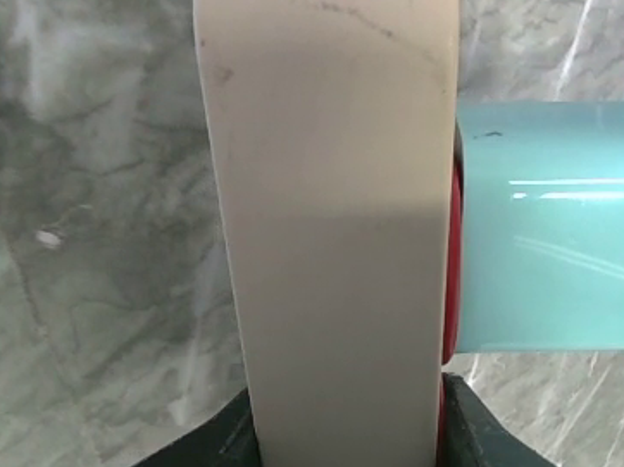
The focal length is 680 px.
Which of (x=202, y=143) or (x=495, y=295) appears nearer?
(x=495, y=295)

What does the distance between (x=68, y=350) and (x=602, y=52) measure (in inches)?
6.90

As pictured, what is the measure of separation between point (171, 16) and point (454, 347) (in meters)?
0.09

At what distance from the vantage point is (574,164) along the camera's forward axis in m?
0.10

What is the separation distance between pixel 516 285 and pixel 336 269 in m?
0.04

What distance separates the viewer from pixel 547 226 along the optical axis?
101 mm

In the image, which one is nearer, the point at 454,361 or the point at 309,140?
the point at 309,140

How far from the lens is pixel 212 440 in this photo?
0.10m

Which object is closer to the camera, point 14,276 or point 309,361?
point 309,361

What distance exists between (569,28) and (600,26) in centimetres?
1.5

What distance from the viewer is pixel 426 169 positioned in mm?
80

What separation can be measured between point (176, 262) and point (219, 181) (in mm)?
79

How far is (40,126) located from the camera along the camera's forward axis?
135 millimetres

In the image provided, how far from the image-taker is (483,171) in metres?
0.10

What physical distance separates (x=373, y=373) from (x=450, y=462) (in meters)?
0.03

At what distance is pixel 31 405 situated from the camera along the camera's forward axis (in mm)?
152

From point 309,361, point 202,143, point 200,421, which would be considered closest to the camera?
point 309,361

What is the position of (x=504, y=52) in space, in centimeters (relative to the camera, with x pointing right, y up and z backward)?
(5.3, 5.0, -18.8)

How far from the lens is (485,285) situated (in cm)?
10.7

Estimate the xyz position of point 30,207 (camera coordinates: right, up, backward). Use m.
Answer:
(-0.054, 0.005, -0.139)

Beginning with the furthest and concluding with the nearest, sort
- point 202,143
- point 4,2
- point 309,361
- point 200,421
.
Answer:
1. point 200,421
2. point 202,143
3. point 4,2
4. point 309,361

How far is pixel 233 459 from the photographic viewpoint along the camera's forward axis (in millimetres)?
93

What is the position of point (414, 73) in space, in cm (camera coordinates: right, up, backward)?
(1.1, 1.7, -7.5)
